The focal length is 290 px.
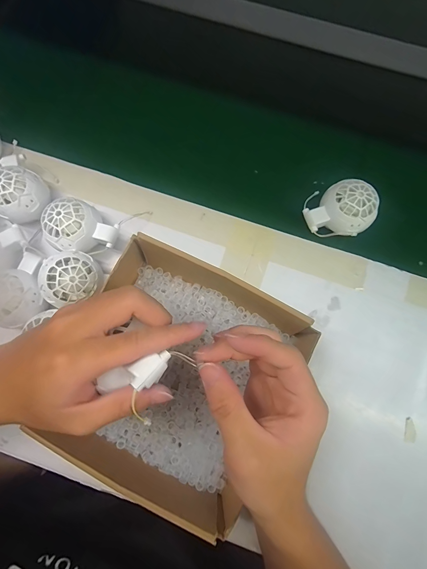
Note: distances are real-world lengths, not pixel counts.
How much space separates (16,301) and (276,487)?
28.9 cm

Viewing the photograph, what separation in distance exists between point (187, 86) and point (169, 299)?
1.335 feet

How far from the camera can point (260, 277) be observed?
351 mm

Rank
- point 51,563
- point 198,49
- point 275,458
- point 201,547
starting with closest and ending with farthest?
point 275,458
point 51,563
point 201,547
point 198,49

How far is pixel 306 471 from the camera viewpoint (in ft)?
0.630

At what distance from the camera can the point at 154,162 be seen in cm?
57.8

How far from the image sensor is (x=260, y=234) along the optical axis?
1.154ft

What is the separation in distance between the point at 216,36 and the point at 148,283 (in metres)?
0.421

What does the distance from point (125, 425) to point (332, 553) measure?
21.5 centimetres

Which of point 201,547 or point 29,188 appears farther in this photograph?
point 201,547

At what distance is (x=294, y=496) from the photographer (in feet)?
0.632

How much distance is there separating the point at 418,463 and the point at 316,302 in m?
0.201

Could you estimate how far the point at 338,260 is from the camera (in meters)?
0.348

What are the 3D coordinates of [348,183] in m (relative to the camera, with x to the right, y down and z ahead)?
(0.153, -0.115, 0.327)

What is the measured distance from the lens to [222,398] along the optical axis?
184mm

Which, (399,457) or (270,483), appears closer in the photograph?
(270,483)

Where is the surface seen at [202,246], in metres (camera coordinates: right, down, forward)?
(-0.014, -0.047, 0.363)

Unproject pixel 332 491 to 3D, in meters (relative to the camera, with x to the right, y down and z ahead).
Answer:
(0.124, 0.216, 0.300)

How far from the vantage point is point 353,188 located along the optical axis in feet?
1.055

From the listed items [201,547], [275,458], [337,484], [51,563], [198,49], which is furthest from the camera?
[198,49]

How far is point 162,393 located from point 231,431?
0.049 m

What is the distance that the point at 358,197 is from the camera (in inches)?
12.46
